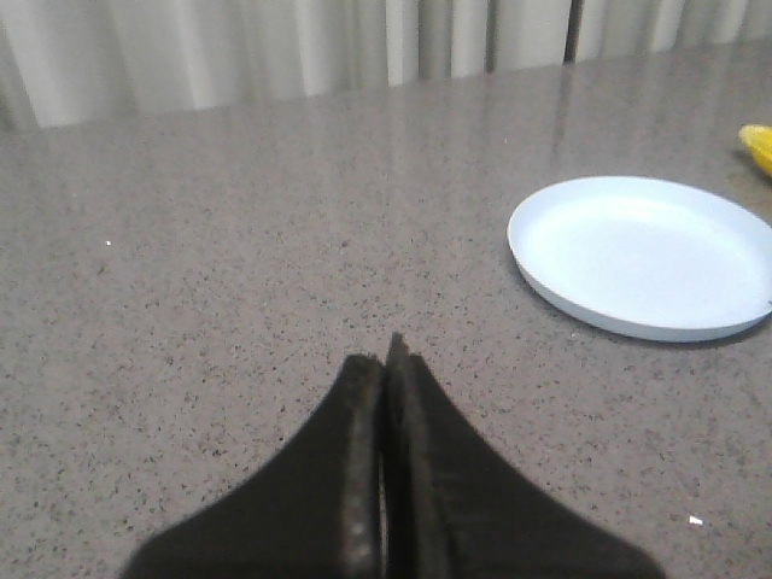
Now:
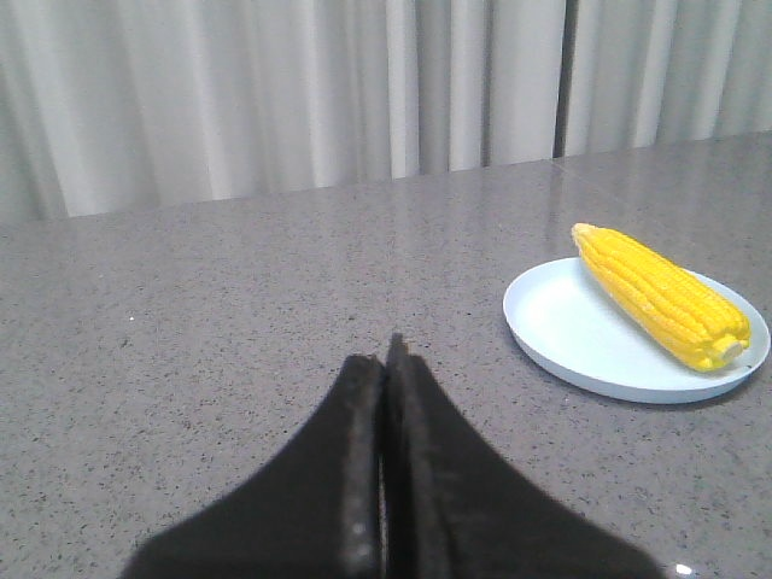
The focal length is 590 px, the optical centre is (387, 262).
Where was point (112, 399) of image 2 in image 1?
[89, 332]
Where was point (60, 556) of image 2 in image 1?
[37, 504]
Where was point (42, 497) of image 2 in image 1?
[16, 439]
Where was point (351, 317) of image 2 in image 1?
[344, 243]
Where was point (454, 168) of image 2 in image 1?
[455, 74]
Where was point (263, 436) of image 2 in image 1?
[251, 373]
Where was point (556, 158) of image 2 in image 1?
[567, 63]
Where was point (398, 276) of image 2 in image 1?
[395, 197]
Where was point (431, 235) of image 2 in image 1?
[430, 151]
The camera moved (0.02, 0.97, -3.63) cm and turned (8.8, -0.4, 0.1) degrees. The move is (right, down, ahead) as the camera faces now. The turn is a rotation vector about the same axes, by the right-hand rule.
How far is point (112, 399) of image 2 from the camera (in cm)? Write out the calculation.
Match in image 1: (89, 332)
Lens distortion: small
Without the rotation = (89, 332) rotated by (-8.8, 0.4, -0.1) degrees = (85, 426)
Parallax in x = 85 − 112 = -27 px
Pixels from centre = 85 − 387 = -302 px
Depth = (focal length × move right − pixels from centre × move ahead) ÷ parallax = (590 × 0.02 − (-302) × (-3.63)) ÷ (-27) = (11.8 − 1096.26) ÷ (-27) = -1084.46 ÷ (-27) = 40.2 cm
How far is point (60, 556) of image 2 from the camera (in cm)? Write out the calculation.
Match in image 1: (37, 504)
Lens distortion: small
Without the rotation = (37, 504) rotated by (-8.8, 0.4, -0.1) degrees = (15, 617)
Parallax in y = 617 − 556 = 61 px
Pixels from centre = 617 − 262 = 355 px
Depth = (focal length × move down − pixels from centre × move ahead) ÷ parallax = (590 × 0.97 − 355 × (-3.63)) ÷ 61 = (572.3 − (-1288.65)) ÷ 61 = 1860.95 ÷ 61 = 30.5 cm
